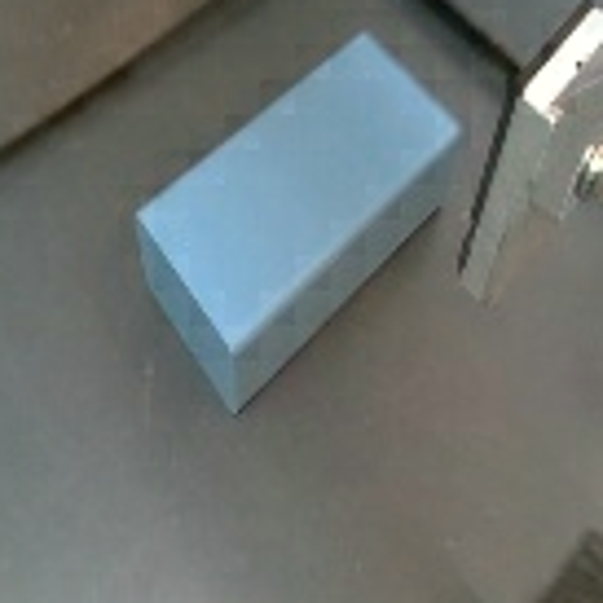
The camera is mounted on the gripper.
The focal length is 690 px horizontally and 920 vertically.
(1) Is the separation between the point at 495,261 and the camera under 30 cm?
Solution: yes
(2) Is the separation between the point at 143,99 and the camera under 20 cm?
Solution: no
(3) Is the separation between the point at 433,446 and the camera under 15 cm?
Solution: no
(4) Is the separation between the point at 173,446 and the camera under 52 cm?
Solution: yes
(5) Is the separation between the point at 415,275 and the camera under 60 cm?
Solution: yes
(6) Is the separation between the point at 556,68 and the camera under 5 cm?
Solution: no
